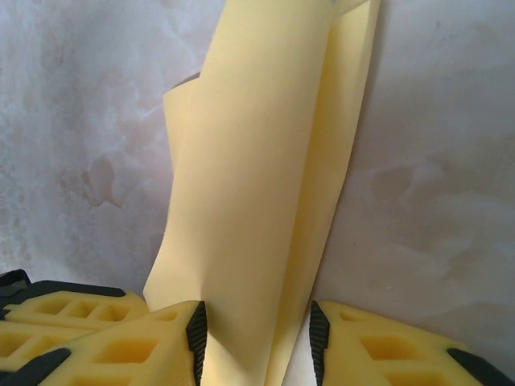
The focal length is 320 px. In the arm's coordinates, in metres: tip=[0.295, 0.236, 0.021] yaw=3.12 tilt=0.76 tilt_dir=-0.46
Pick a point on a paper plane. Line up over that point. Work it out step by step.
Paper plane: at (257, 161)
Spot straight below the gripper: (272, 308)
Offset right in the picture ≈ -0.005 m
Offset up in the picture ≈ 0.045 m
Picture right, in the arm's axes = (cos(yaw), sin(yaw)) = (cos(3.12), sin(3.12)) = (-1.000, 0.022)
Picture up, in the arm's axes = (-sin(yaw), cos(yaw)) = (-0.022, -1.000)
Move = offset right * picture right + offset up * picture up = -0.005 * (-1.000, 0.022) + 0.045 * (-0.022, -1.000) = (0.004, -0.045) m
Goal = tip + move = (0.295, 0.236) + (0.004, -0.045) = (0.299, 0.191) m
Distance to move = sqrt(0.004^2 + (-0.045)^2) = 0.045 m
Lined up before moving (within 0.02 m)? 0.045 >= 0.02, so no
